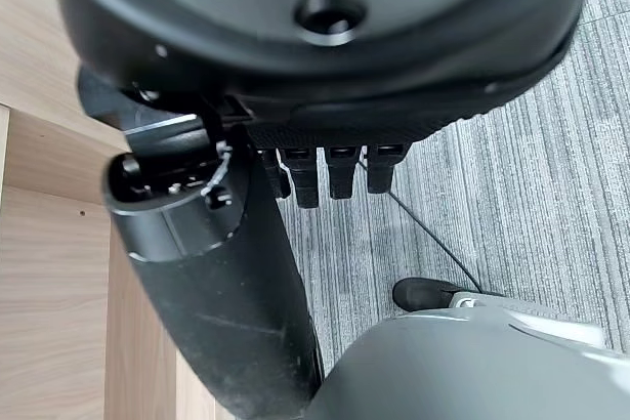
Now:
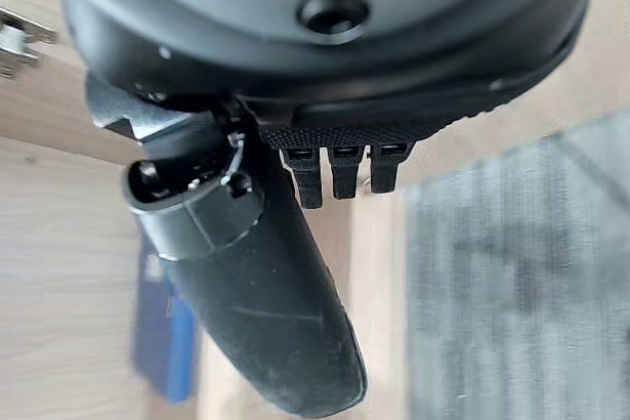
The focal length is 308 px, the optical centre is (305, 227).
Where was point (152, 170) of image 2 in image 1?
on the gripper
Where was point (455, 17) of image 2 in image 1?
on the gripper
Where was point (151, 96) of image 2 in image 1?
on the gripper
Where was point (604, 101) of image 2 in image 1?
hidden
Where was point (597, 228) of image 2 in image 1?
[368, 216]
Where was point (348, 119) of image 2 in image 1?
on the gripper
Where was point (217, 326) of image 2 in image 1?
on the gripper
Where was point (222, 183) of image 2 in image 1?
moved
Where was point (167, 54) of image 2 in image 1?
on the gripper
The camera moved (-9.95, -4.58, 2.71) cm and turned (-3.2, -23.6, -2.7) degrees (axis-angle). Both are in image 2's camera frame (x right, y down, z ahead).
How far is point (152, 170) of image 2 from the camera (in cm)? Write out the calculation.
Same point in image 1: it moves with the camera, so can't triangulate
Depth by eye ≈ 7.1 cm
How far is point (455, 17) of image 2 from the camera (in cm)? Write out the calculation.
Same point in image 1: it moves with the camera, so can't triangulate
Depth by eye ≈ 4.5 cm
